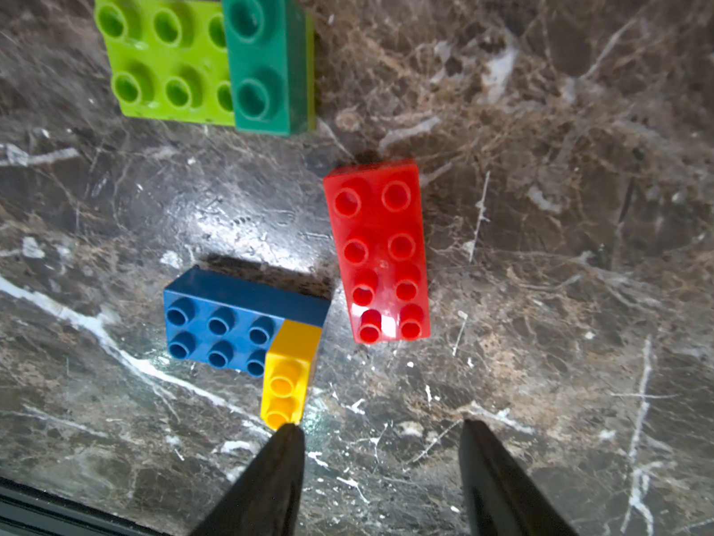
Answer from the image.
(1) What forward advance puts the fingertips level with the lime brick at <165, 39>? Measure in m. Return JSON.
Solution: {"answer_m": 0.049}
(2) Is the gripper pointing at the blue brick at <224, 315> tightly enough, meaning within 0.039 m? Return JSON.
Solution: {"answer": false}
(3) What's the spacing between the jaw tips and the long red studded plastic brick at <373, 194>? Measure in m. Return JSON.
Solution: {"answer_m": 0.073}
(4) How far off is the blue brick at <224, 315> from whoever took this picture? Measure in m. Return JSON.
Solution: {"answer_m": 0.120}
